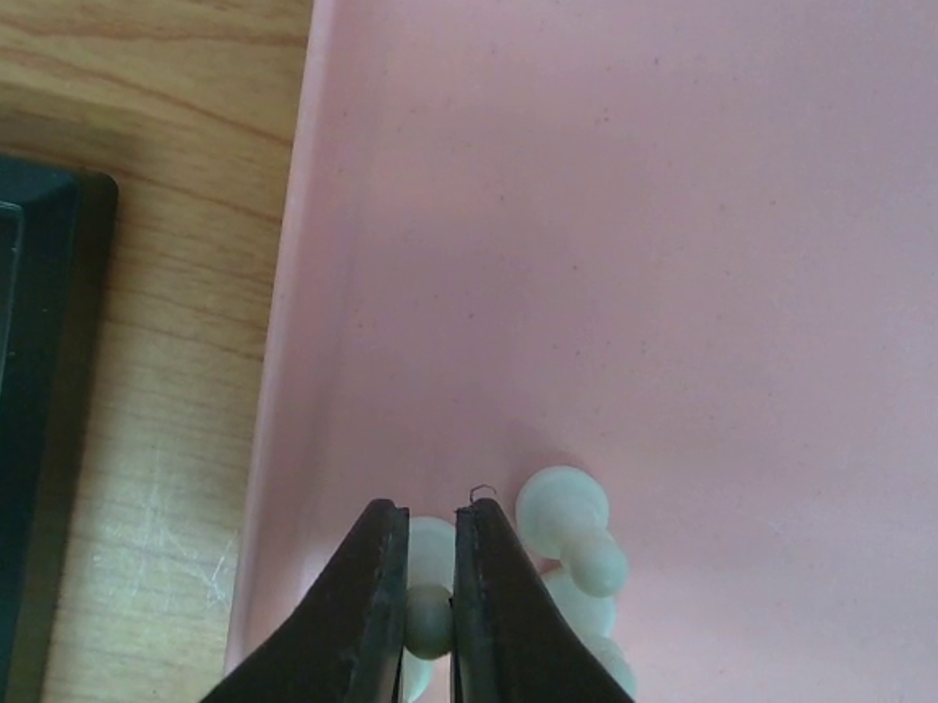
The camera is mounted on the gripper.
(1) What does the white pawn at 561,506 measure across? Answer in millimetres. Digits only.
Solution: 14
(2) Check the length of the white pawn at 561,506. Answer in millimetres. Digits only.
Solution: 21
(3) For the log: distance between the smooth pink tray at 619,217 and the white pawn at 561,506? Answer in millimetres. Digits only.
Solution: 48
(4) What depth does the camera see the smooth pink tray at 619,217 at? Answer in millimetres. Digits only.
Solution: 105
